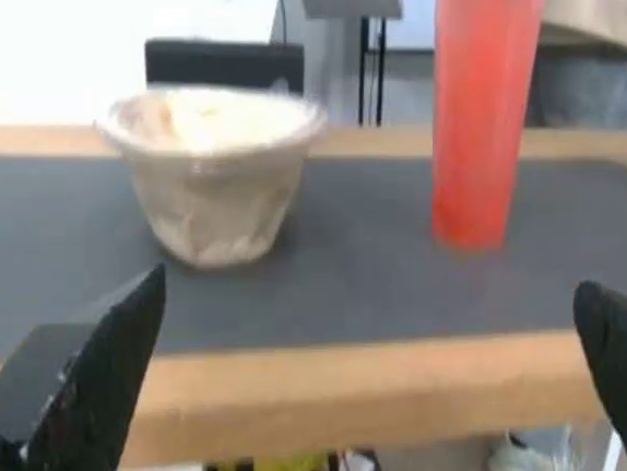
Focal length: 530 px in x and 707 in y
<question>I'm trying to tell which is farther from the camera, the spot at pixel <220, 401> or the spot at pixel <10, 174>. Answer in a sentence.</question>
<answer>Of the two, the spot at pixel <220, 401> and the spot at pixel <10, 174>, the farther is the spot at pixel <10, 174>.</answer>
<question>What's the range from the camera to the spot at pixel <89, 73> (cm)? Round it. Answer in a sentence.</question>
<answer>Measured from the camera, the spot at pixel <89, 73> is 79 centimeters away.</answer>
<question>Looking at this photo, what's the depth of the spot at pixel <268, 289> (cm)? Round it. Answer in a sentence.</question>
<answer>In this image, the depth of the spot at pixel <268, 289> is roughly 31 centimeters.</answer>
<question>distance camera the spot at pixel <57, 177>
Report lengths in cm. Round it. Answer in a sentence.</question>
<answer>Seen from the camera, the spot at pixel <57, 177> lies at a depth of 51 centimeters.</answer>
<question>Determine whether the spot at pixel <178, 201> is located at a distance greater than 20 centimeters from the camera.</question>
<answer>Yes.</answer>
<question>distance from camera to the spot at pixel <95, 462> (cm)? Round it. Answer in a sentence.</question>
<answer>The image puts the spot at pixel <95, 462> at a depth of 10 centimeters.</answer>
